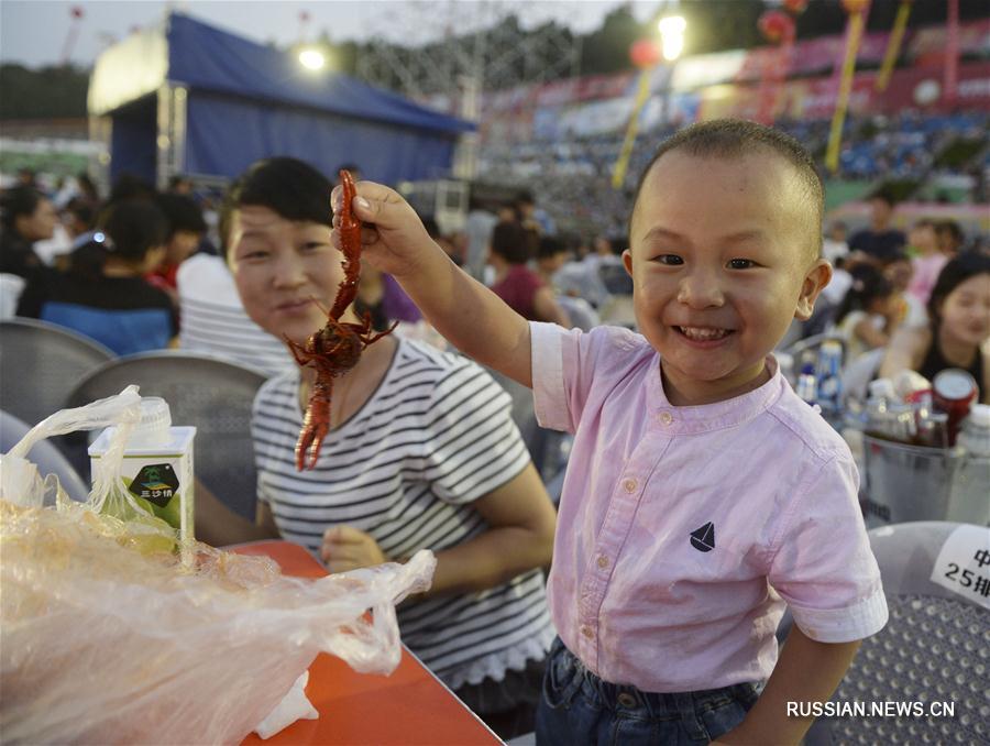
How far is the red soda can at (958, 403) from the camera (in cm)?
174.5
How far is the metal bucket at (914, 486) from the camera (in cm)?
165.8
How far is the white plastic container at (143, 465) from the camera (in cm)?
92.0
